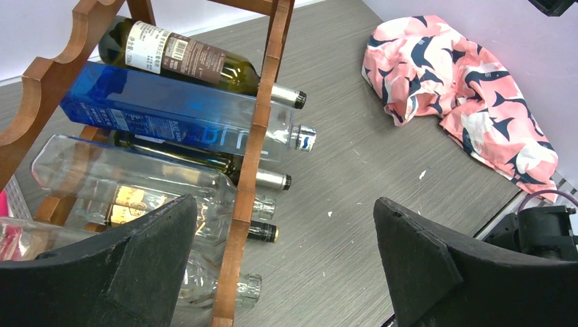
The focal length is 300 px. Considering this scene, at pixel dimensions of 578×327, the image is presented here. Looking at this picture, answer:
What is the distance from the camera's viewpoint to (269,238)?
0.46 metres

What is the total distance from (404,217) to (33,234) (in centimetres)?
35.0

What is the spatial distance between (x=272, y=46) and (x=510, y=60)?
0.64 metres

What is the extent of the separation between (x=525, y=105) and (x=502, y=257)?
75.5 cm

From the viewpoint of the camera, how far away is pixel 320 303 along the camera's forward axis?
0.46 m

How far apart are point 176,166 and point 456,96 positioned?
0.65 meters

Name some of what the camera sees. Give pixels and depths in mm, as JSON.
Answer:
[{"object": "wine rack", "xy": [257, 136], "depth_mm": 283}, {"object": "blue bottle", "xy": [156, 110], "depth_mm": 341}]

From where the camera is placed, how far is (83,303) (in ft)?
0.22

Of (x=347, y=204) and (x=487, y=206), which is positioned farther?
(x=487, y=206)

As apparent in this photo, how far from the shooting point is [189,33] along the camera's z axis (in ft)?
2.23

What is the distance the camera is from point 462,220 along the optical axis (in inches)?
23.05

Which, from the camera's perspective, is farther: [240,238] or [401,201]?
[401,201]

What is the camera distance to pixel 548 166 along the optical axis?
0.61m

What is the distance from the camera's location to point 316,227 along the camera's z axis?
0.52 m

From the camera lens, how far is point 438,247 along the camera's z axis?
8.3 cm

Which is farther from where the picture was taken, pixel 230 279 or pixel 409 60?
pixel 409 60

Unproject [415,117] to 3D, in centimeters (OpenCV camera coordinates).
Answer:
(30.0, -11.4, 69.5)

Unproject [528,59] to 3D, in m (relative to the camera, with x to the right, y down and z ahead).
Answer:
(0.532, -0.235, 0.645)
